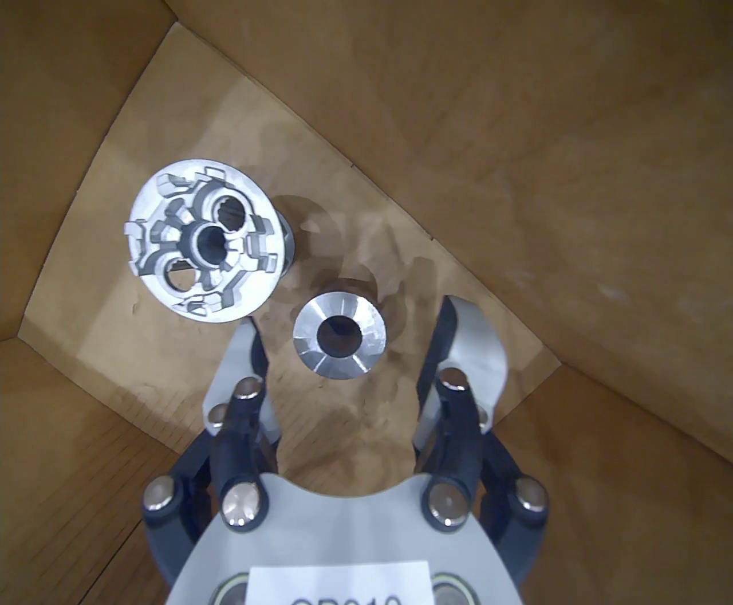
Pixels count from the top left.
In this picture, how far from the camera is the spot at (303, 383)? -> 0.182 m
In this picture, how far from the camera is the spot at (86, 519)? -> 0.132 m
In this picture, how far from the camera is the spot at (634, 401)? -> 0.127 m
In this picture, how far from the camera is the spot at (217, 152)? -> 0.145 m
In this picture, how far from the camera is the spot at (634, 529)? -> 0.097 m
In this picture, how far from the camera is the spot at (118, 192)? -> 0.149 m
